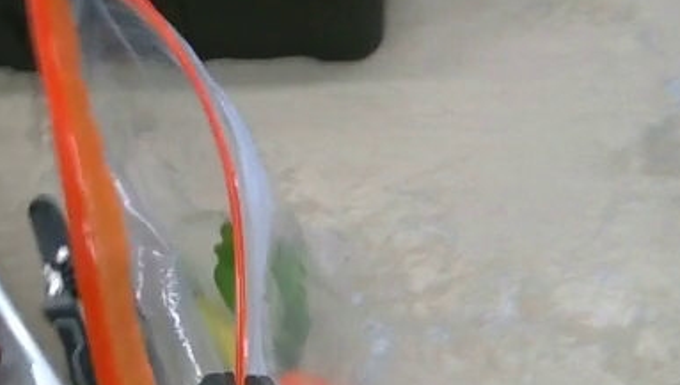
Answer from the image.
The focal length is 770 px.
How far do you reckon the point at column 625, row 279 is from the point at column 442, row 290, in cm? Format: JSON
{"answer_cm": 9.8}

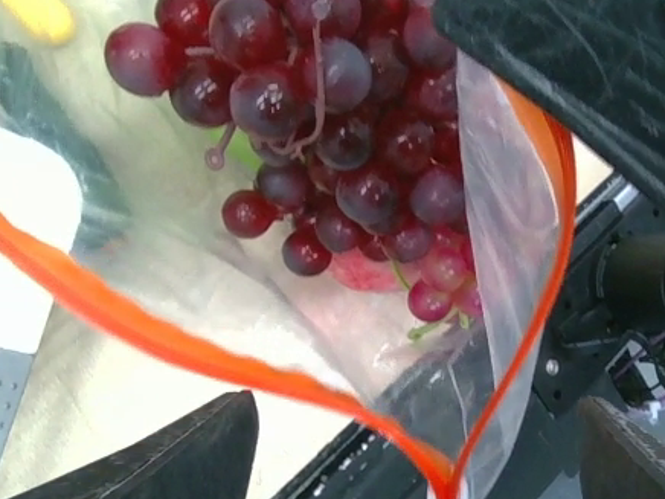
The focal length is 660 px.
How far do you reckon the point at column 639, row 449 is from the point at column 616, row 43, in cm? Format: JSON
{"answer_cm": 6.4}

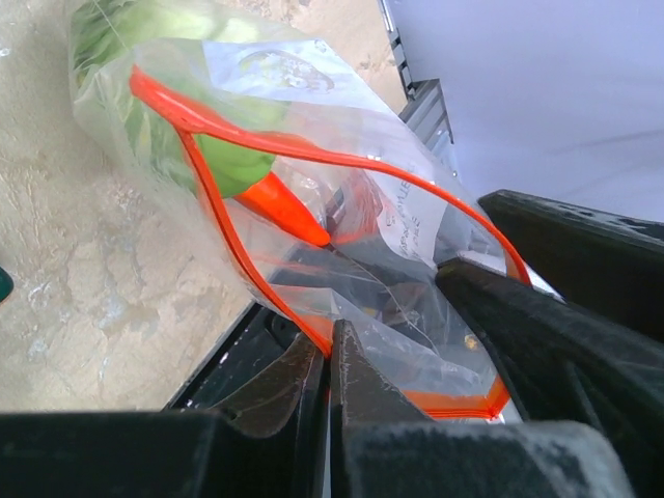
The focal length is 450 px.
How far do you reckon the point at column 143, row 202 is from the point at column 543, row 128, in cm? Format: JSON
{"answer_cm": 48.9}

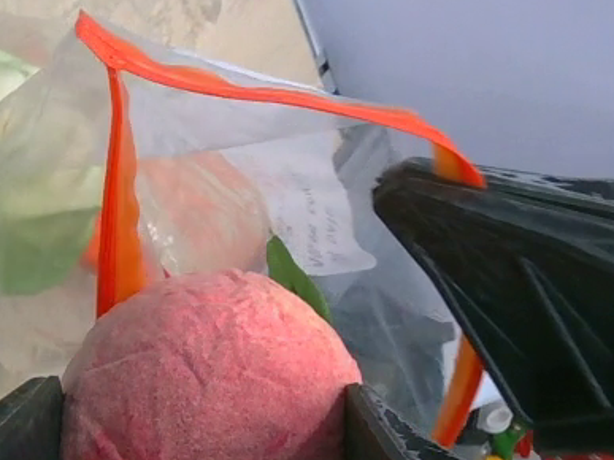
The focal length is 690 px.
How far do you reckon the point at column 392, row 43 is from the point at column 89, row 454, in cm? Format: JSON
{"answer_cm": 59.4}

